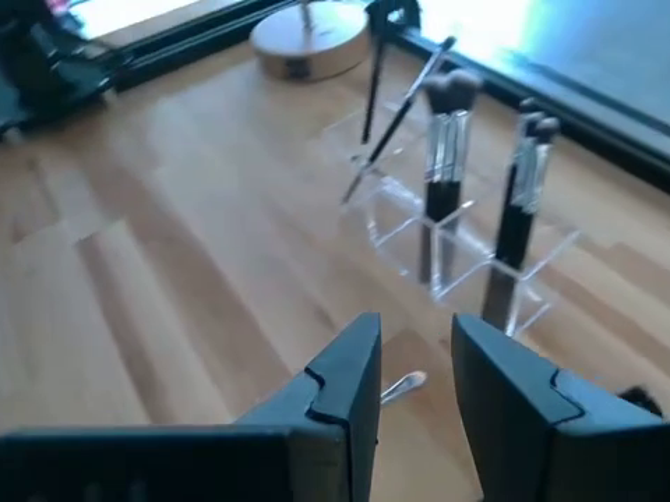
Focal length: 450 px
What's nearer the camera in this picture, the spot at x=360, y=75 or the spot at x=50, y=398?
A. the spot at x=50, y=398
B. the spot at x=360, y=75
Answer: A
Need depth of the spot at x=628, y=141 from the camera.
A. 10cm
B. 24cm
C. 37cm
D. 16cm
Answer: C
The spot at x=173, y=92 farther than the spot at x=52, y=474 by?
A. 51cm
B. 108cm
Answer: A
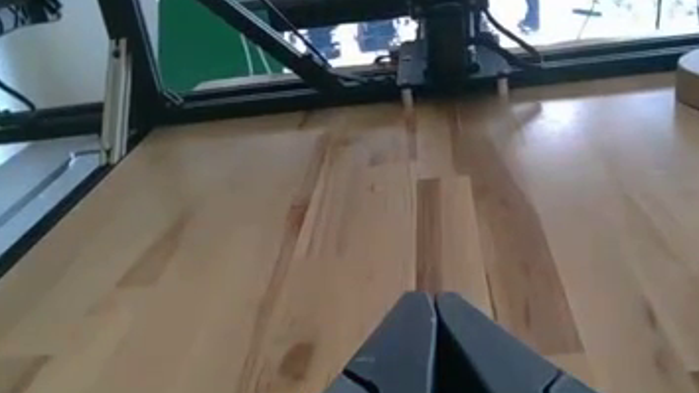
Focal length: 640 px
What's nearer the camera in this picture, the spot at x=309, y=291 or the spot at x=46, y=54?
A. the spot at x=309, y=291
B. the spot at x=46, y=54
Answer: A
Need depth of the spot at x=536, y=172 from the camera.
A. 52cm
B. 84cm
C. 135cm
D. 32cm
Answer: A
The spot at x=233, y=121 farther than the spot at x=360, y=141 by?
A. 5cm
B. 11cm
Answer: B
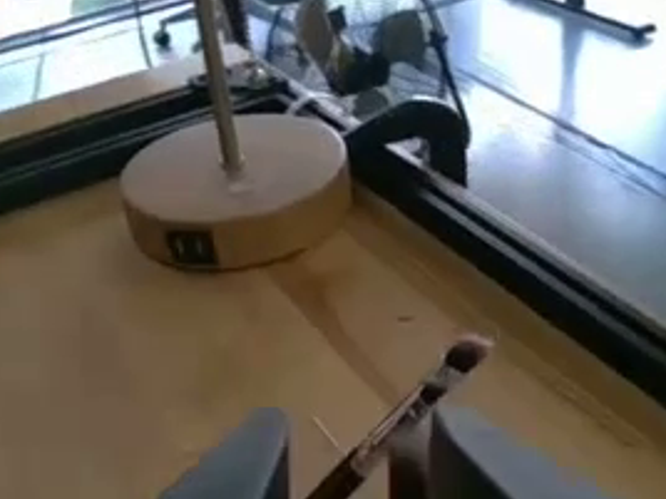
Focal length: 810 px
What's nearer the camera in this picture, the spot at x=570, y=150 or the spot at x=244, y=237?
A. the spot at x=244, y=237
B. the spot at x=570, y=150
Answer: A
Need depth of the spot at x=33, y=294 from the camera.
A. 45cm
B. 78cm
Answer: A
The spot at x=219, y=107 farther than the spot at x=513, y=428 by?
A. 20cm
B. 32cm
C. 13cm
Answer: C
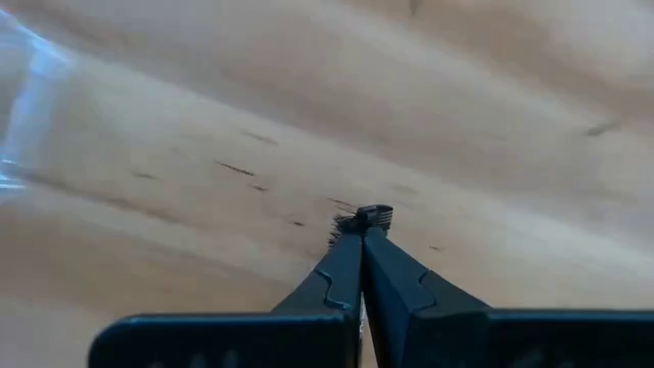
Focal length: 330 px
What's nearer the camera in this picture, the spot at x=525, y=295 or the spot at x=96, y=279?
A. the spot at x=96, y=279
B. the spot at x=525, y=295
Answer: A
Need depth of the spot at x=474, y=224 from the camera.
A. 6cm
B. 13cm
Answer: B
